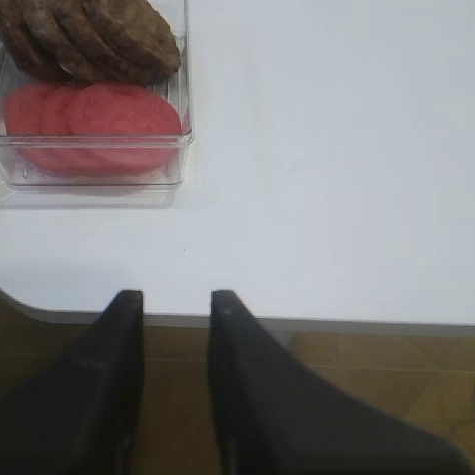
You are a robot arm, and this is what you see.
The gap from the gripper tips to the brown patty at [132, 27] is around 11.6 inches.
